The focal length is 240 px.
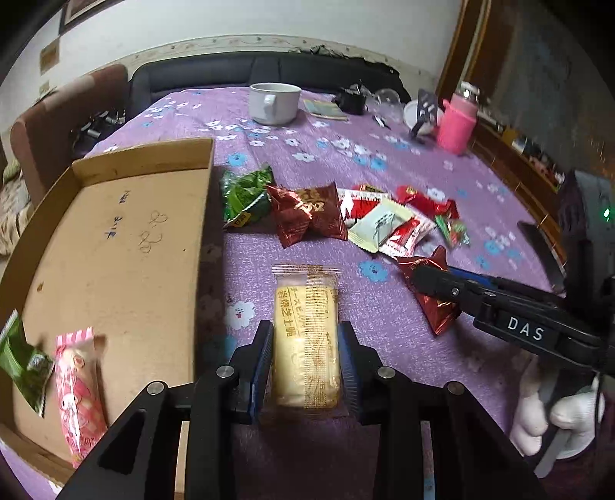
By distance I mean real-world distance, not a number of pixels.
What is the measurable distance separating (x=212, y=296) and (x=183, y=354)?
0.145ft

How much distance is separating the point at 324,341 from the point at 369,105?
61.3cm

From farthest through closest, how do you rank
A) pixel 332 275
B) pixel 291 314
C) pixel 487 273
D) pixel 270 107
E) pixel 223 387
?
pixel 270 107 → pixel 487 273 → pixel 332 275 → pixel 291 314 → pixel 223 387

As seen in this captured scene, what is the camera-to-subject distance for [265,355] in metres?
0.092

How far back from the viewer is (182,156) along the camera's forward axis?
0.214 meters

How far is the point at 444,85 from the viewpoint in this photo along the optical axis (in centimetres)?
102.9

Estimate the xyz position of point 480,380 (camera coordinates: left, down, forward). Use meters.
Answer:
(-0.140, 0.091, 0.131)

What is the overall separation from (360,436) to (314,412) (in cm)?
3.9

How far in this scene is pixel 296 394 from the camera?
99 millimetres

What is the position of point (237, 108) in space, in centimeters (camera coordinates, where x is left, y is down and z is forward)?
(13.3, -31.1, 38.2)

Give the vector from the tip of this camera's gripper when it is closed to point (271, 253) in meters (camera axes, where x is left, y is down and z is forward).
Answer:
(0.024, -0.044, 0.047)

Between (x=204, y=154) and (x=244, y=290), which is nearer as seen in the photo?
(x=244, y=290)

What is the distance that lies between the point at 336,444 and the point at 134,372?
123 millimetres

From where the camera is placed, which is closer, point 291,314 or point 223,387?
point 223,387

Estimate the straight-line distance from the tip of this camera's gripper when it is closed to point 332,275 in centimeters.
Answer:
3.6

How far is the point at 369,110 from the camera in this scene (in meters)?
0.490

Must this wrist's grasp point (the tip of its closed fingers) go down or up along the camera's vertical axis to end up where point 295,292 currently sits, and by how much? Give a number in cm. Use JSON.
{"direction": "up", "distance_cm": 2.0}

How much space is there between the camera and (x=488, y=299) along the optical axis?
91 mm

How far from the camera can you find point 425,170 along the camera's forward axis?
324 millimetres

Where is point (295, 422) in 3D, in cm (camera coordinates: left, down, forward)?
(0.5, 8.6, 10.9)

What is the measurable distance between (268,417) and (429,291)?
13.0 centimetres

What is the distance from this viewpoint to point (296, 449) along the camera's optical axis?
0.098 metres

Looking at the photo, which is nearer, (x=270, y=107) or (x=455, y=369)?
(x=455, y=369)

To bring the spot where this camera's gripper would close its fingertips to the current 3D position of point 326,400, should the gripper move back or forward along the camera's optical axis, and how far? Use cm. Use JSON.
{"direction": "back", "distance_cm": 3.4}

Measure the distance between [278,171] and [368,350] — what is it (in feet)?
0.703

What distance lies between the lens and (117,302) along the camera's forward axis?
4.87 inches

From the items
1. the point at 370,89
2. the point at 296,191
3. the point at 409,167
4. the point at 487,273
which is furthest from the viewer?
the point at 370,89
